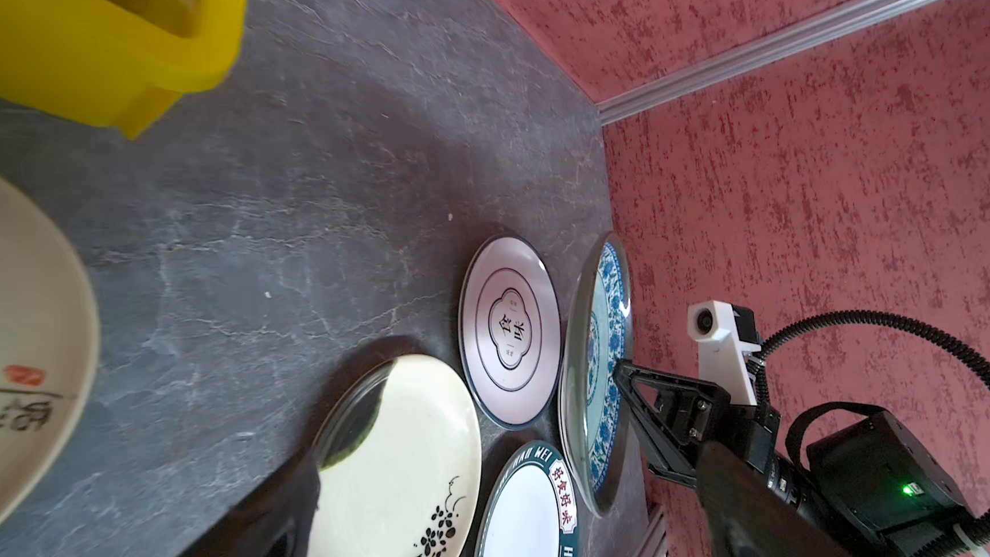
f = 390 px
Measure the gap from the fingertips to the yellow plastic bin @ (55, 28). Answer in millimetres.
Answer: around 160 mm
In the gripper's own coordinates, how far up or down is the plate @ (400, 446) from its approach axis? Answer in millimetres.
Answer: down: 154 mm
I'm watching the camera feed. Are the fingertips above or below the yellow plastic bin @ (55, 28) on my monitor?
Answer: below
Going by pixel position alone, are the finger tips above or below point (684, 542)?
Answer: above
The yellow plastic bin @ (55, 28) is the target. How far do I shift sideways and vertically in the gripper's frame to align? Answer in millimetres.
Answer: left: 120 mm / up: 90 mm
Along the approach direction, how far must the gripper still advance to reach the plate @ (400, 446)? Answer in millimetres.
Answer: around 126 mm
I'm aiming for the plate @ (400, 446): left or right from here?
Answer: left
